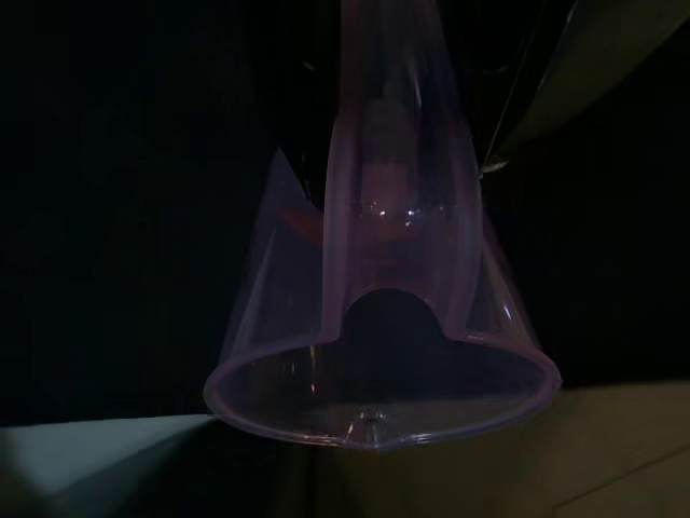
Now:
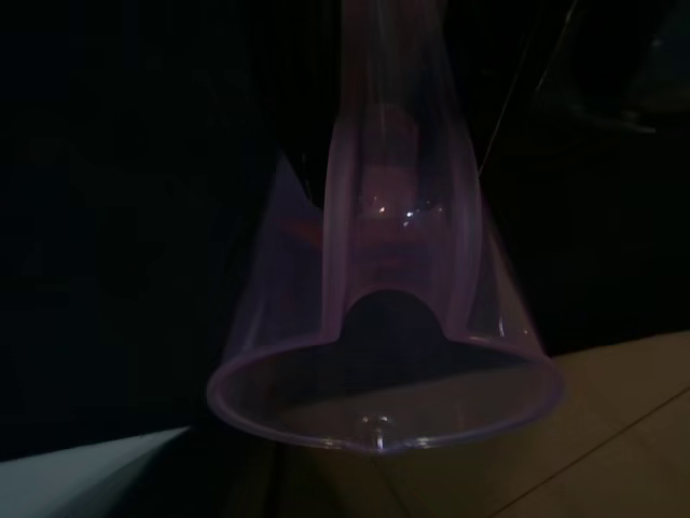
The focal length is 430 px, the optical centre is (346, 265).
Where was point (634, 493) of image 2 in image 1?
out of view
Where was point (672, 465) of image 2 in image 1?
out of view
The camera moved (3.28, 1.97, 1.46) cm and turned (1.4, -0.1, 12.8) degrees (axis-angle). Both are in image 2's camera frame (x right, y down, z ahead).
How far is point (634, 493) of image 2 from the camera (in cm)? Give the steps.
Same point in image 1: out of view, so can't triangulate
Estimated depth ≈ 77.2 cm
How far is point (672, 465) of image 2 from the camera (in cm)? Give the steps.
Same point in image 1: out of view, so can't triangulate
Estimated depth ≈ 77.3 cm
